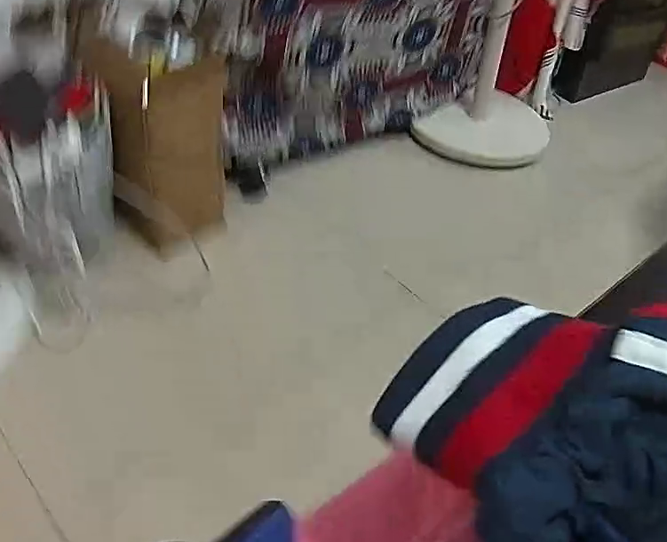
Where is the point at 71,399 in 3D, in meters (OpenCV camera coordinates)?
(-0.342, 0.153, 0.802)

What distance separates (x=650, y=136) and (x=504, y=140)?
0.435 m

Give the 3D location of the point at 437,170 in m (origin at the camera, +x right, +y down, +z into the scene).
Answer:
(0.186, -0.186, 1.204)

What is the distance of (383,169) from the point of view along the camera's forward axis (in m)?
1.193

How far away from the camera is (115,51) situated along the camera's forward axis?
0.838m

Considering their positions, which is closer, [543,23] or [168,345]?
[168,345]

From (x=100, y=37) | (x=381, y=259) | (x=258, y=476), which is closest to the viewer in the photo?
(x=258, y=476)

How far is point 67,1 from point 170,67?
252 millimetres

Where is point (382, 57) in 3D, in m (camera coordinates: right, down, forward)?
(0.076, -0.377, 1.132)

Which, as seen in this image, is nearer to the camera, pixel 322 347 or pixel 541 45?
pixel 322 347

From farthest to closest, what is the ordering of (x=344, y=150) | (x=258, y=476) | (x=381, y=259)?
(x=344, y=150) → (x=381, y=259) → (x=258, y=476)

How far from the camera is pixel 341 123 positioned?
1166 mm

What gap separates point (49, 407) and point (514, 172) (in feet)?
2.967

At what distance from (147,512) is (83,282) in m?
0.382

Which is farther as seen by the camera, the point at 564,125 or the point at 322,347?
the point at 564,125

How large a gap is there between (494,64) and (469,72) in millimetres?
56

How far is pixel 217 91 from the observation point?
90.3 centimetres

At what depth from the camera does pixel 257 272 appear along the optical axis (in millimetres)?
985

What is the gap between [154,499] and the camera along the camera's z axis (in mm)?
710

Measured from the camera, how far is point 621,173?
1.268m

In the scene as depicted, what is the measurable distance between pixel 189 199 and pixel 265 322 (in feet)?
0.728

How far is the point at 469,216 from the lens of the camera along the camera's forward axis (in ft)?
3.650

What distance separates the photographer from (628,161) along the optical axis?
4.287 feet
